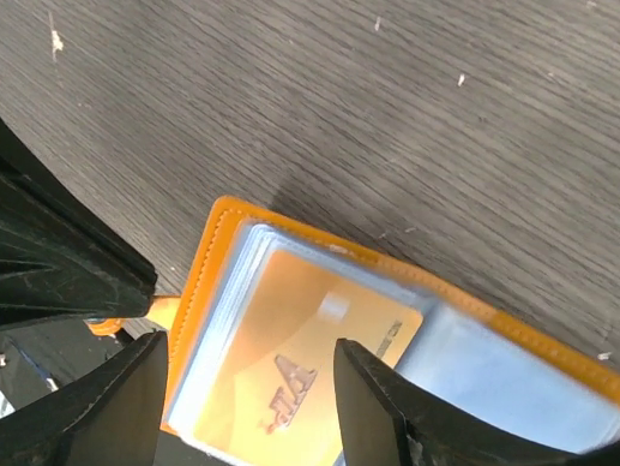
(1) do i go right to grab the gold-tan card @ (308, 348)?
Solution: yes
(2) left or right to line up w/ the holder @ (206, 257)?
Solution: The lateral correction needed for the holder @ (206, 257) is to the left.
